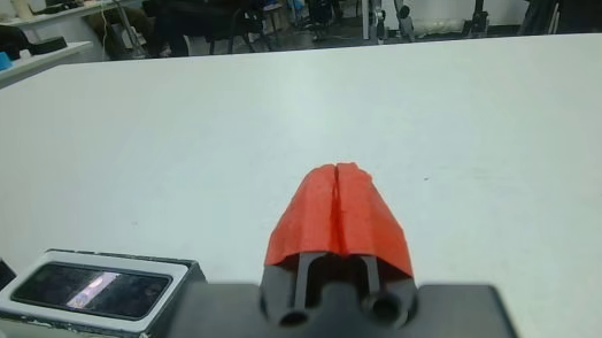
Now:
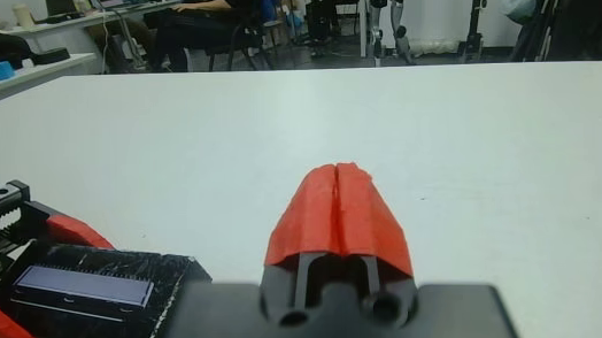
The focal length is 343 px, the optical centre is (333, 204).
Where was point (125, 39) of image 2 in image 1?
[125, 28]
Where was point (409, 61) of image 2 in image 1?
[413, 41]
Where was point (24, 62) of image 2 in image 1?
[22, 53]
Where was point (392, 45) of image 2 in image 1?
[395, 26]
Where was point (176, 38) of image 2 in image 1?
[175, 25]
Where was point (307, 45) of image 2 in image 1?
[308, 29]
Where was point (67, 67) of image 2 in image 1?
[64, 56]
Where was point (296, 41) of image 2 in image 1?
[297, 26]
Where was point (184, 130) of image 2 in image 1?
[181, 116]
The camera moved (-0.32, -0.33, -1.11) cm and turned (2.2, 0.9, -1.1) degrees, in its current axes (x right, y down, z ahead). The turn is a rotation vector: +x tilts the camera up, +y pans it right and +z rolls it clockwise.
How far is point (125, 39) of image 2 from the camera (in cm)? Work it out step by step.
Match in image 1: (125, 28)
Lens distortion: small
Without the rotation = (125, 28) rotated by (-2.2, -0.9, 1.1) degrees = (125, 39)
Parallax in x = 125 - 125 = 0 px, too small to triangulate
Depth by eye ~ 271.7 cm
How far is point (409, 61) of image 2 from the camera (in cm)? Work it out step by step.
Match in image 1: (413, 41)
Lens distortion: small
Without the rotation = (413, 41) rotated by (-2.2, -0.9, 1.1) degrees = (409, 59)
Parallax in y = 59 - 61 = -2 px, too small to triangulate
Depth by eye ~ 280.8 cm
